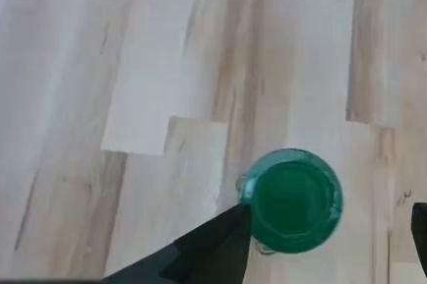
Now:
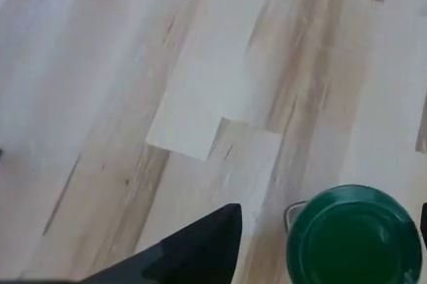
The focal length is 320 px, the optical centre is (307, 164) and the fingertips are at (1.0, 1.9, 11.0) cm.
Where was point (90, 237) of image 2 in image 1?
[63, 244]
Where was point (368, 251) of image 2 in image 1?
[302, 197]
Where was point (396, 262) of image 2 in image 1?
[325, 203]
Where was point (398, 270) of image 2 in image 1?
[326, 207]
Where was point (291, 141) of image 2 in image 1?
[237, 127]
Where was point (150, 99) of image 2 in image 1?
[98, 109]
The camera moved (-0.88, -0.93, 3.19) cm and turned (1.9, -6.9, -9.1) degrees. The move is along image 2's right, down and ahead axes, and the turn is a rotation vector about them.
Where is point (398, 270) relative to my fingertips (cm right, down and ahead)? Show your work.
Match in image 1: (326, 207)
Lens distortion: small
With the camera's turn undone = (326, 207) rotated by (-1.9, 6.9, 9.1) degrees = (357, 224)
Parallax in y = 224 - 270 = -46 px
Pixels from centre = 224 - 164 = 60 px
Depth = (focal length * move down - pixels from centre * move ahead) / parallax = (320 * (-0.93) - 60 * 3.19) / (-46) = (-297.6 - 191.4) / (-46) = -489 / (-46) = 10.6 cm
Right of the camera = (x - centre x) * depth / focal length = (398 - 307) * 10.6 / 320 = 3.0 cm
Down from the camera = (y - centre y) * depth / focal length = (270 - 164) * 10.6 / 320 = 3.5 cm
From the fingertips = (right, down, depth) - fingertips = (3.0, 3.5, 10.6) - (1.0, 1.9, 11.0) = (2.0, 1.6, -0.4) cm
Would closing now pinch that exact spot? maybe
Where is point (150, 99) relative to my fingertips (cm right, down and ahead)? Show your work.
Match in image 1: (98, 109)
Lens distortion: small, but there's too little parallax to triangulate reliably
Estimated depth ~ 21.8 cm
Right of the camera = (x - centre x) * depth / focal length = (150 - 307) * 21.8 / 320 = -10.7 cm
Down from the camera = (y - centre y) * depth / focal length = (99 - 164) * 21.8 / 320 = -4.4 cm
From the fingertips = (right, down, depth) - fingertips = (-10.7, -4.4, 21.8) - (1.0, 1.9, 11.0) = (-11.7, -6.3, 10.8) cm
Would closing now pinch that exact spot? no
